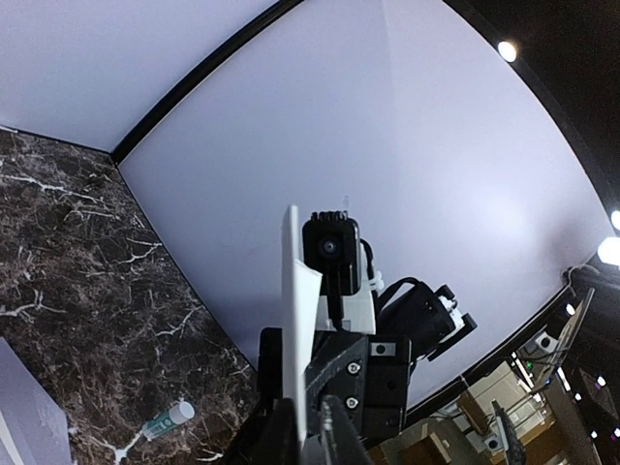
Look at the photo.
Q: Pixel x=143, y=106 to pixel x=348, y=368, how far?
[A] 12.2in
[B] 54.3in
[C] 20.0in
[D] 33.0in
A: [D]
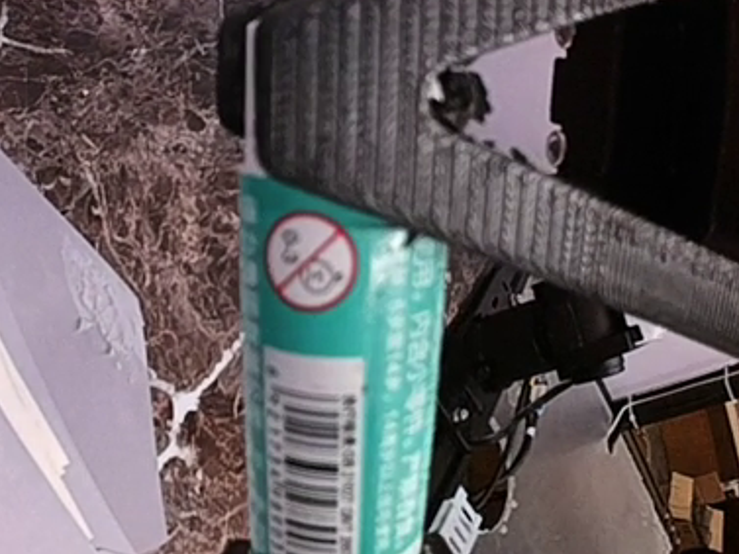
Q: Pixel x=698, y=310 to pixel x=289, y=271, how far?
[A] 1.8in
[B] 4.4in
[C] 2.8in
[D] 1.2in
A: [A]
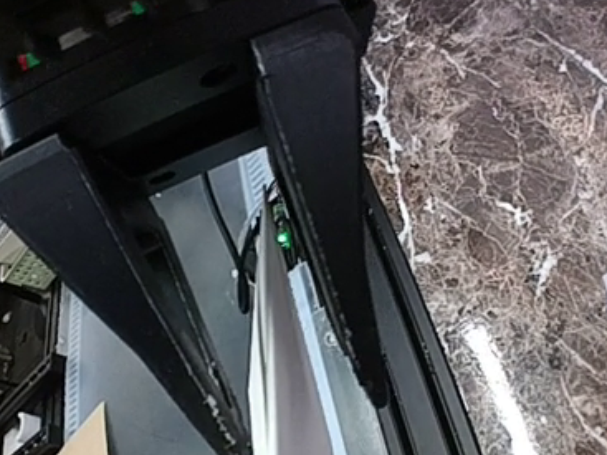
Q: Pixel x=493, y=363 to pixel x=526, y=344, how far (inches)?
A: 0.9in.
